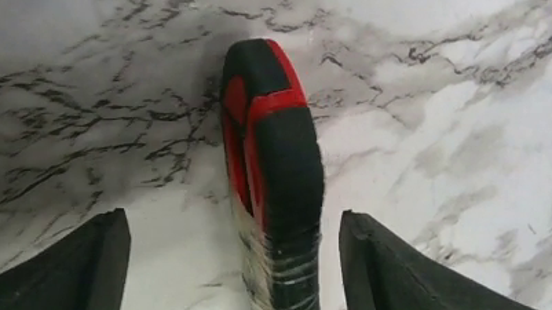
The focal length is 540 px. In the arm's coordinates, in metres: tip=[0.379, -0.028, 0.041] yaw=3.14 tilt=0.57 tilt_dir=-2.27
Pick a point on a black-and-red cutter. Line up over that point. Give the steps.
Black-and-red cutter: pixel (270, 141)
Spot straight below the gripper: (204, 183)
Gap right in the image ≈ 0.006 m
Gap up in the image ≈ 0.029 m
Image right, in the arm's axes = (cos(yaw), sin(yaw)) = (cos(3.14), sin(3.14)) = (-1.000, 0.002)
Image up, in the arm's axes = (-sin(yaw), cos(yaw)) = (-0.002, -1.000)
Move = gap right * image right + gap up * image up = 0.006 * (-1.000, 0.002) + 0.029 * (-0.002, -1.000) = (-0.006, -0.029) m
Goal = tip + move = (0.379, -0.028) + (-0.006, -0.029) = (0.373, -0.057) m
Distance to move = sqrt((-0.006)^2 + (-0.029)^2) = 0.030 m
Lined up already (within 0.02 m)? 0.030 >= 0.02, so no
